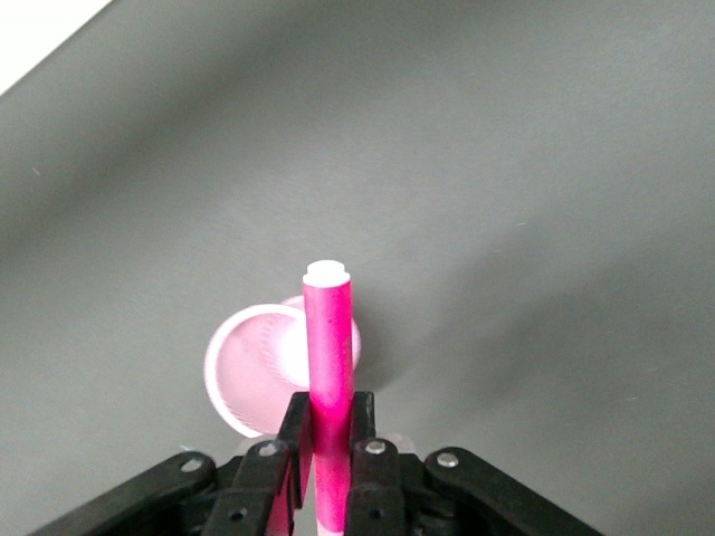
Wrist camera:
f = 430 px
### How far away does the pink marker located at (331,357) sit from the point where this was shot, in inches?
Approximately 5.5 inches

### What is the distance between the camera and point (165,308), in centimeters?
Approximately 37.3 centimeters

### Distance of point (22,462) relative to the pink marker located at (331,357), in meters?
Approximately 0.424 meters

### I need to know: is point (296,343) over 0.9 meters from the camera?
No

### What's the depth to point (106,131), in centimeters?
Approximately 37.2 centimeters

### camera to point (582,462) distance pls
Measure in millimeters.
Approximately 343 millimeters

